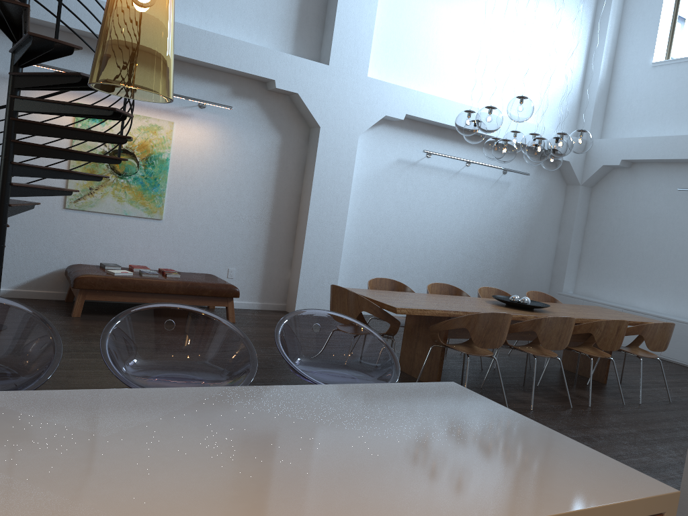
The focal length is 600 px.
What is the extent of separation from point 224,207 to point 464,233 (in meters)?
4.06

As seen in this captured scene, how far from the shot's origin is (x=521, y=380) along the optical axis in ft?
20.3

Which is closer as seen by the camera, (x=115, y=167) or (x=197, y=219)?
(x=115, y=167)

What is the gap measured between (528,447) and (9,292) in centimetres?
651

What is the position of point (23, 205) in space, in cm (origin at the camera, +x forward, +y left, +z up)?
(558, 300, 49)

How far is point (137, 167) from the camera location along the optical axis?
7.11 meters

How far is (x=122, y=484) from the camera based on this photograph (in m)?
1.15

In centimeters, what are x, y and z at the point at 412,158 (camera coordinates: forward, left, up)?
(904, -103, 151)

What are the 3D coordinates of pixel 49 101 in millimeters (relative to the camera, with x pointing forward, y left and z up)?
(5023, 2484, 1323)

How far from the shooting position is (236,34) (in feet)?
24.6

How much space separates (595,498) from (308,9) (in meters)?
7.64

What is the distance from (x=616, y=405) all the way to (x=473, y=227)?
178 inches

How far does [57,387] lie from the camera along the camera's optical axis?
406 centimetres

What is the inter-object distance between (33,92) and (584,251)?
29.2ft

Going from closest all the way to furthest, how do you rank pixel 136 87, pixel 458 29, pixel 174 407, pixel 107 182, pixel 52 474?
pixel 136 87
pixel 52 474
pixel 174 407
pixel 107 182
pixel 458 29

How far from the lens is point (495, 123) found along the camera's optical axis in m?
5.19

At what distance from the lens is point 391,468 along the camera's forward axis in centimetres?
140

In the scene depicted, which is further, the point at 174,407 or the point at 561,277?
the point at 561,277

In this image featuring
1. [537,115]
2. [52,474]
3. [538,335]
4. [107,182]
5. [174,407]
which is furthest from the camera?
[537,115]

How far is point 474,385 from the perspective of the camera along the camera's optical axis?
572cm

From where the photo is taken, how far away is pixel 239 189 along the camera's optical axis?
7772mm

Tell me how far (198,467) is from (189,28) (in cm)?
661

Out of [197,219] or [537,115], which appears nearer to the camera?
[197,219]
